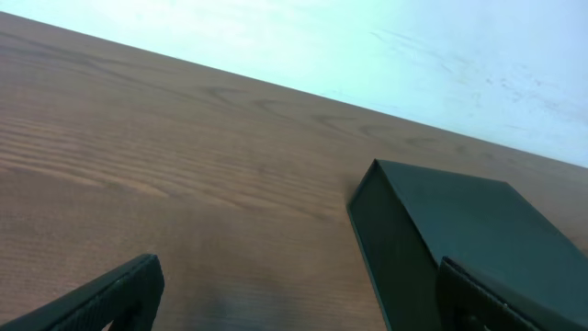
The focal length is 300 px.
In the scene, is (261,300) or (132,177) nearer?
(261,300)

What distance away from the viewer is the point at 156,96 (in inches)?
17.33

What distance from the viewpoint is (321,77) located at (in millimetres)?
614

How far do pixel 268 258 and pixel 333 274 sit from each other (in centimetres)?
6.7

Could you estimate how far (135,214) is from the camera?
10.95 inches

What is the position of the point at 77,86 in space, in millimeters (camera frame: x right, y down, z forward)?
(-295, -107, 397)

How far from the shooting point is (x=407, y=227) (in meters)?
0.271

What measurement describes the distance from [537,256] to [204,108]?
0.441m

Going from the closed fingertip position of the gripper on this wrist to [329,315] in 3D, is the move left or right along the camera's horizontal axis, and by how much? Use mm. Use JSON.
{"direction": "right", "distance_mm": 30}

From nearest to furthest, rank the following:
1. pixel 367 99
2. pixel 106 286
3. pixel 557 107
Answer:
pixel 106 286
pixel 367 99
pixel 557 107

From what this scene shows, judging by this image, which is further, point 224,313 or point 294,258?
point 294,258

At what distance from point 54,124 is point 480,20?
2.353ft

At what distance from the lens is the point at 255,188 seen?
0.357 m

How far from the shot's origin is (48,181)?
27.5 centimetres

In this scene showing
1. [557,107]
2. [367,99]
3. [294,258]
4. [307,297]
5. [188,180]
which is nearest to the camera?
[307,297]

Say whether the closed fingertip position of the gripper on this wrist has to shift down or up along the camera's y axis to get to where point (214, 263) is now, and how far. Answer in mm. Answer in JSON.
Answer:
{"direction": "down", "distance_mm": 53}

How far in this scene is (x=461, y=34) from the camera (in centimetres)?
58.9

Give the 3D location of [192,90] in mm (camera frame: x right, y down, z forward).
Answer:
(-170, -123, 485)

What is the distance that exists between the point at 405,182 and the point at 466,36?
45.5 centimetres

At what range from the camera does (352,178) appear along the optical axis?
17.25 inches

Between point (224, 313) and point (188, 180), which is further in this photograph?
point (188, 180)

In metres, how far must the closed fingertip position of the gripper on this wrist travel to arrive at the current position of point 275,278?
0.193

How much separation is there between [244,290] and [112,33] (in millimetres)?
518

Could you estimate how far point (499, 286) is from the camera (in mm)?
71

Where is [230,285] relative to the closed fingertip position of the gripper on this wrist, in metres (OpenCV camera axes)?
(-0.056, 0.069, 0.160)

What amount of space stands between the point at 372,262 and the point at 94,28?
0.589 m

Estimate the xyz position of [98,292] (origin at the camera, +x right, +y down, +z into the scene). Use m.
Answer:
(-0.045, 0.029, 0.067)
